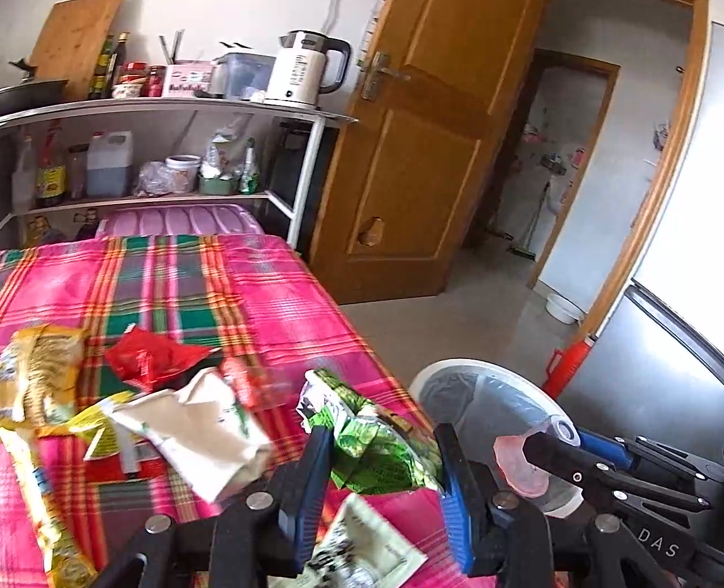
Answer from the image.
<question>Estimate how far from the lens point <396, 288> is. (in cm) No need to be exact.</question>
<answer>156</answer>
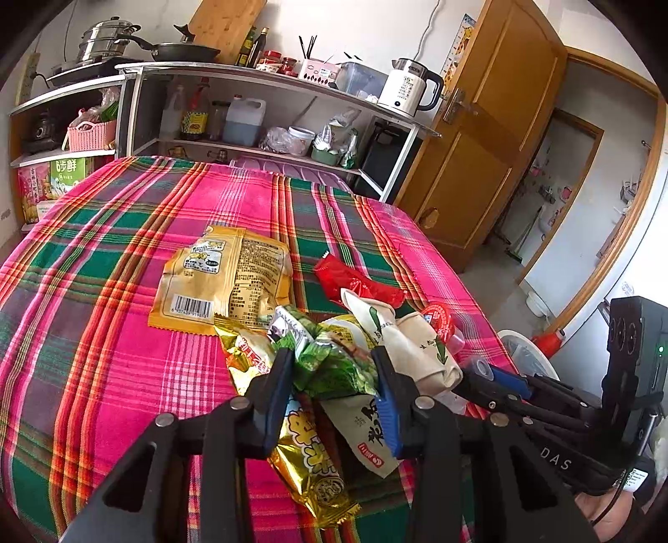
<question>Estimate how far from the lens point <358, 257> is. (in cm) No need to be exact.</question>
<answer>29</answer>
